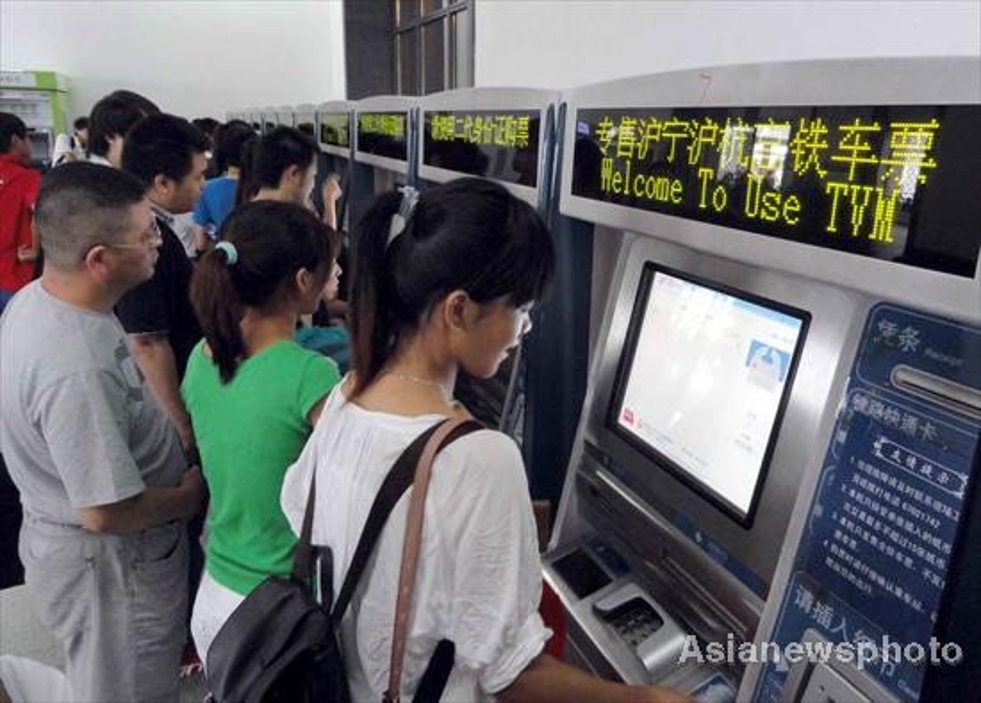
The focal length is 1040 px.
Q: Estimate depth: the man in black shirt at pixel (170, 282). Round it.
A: 231 centimeters
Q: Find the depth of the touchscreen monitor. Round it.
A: 152 centimeters
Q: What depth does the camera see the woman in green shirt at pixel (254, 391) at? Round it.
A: 164 centimeters
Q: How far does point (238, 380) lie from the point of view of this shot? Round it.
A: 167 centimeters
